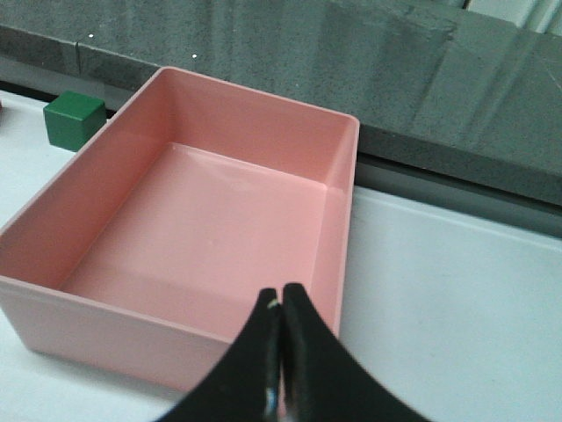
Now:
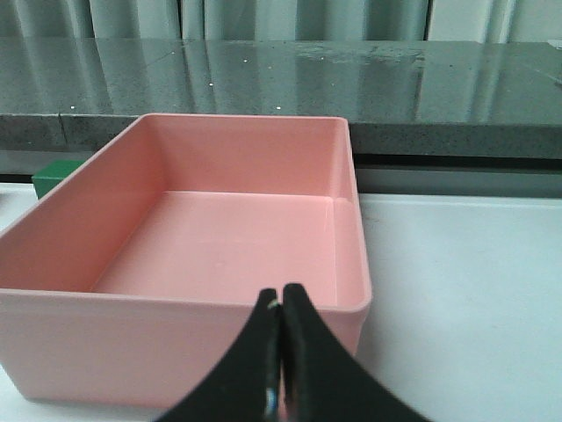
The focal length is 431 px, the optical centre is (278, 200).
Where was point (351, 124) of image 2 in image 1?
[362, 125]
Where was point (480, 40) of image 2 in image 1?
[519, 23]
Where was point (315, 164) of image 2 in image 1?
[319, 153]
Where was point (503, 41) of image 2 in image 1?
[541, 30]
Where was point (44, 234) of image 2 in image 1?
[58, 204]
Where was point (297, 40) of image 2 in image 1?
out of view
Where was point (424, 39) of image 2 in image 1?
[463, 7]
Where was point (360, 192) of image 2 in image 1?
[355, 186]
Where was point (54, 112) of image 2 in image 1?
[72, 40]
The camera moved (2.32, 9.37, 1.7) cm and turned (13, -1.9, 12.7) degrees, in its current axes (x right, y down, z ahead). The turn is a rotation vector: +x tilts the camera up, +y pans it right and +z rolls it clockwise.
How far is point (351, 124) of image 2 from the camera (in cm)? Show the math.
Same point in image 1: (362, 125)
Lens distortion: small
With the camera's turn undone = (362, 125) rotated by (-13, 1.9, -12.7) degrees = (368, 205)
Shift in y = 205 - 124 = 81 px
Pixels from centre = 205 - 200 = 5 px
Depth = (focal length × move down - pixels from centre × move ahead) / shift = (431 × 9.37 - 5 × 1.7) / 81 = (4038.47 - 8.5) / 81 = 4029.97 / 81 = 49.8 cm
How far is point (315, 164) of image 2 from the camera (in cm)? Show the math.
Same point in image 1: (319, 153)
Lens distortion: small
With the camera's turn undone = (319, 153) rotated by (-13, 1.9, -12.7) degrees = (333, 241)
Shift in y = 241 - 164 = 77 px
Pixels from centre = 241 - 200 = 41 px
Depth = (focal length × move down - pixels from centre × move ahead) / shift = (431 × 9.37 - 41 × 1.7) / 77 = (4038.47 - 69.7) / 77 = 3968.77 / 77 = 51.5 cm
